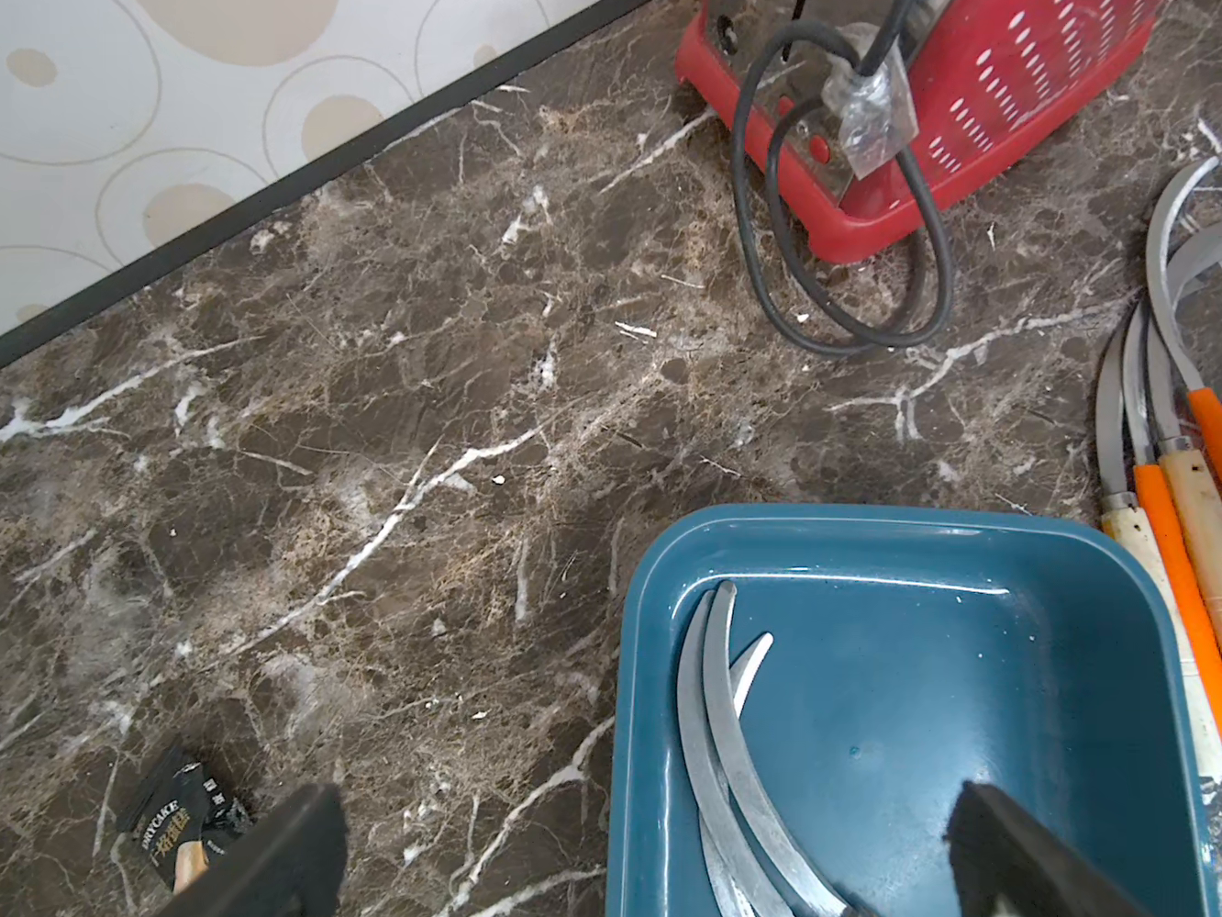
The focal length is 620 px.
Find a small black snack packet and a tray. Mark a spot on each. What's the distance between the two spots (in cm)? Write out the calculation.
Small black snack packet: at (183, 809), depth ≈ 30.0 cm
Tray: at (972, 637), depth ≈ 33.9 cm
Offset across the image ≈ 41.1 cm
Depth offset = 33.9 − 30.0 = 3.9 cm
Distance = √(offset across the image² + depth offset²) = √(41.1² + 3.9²) = 41.3 cm
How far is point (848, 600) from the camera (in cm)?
34.2
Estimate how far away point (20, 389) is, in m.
0.366
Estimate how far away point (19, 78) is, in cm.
30.5
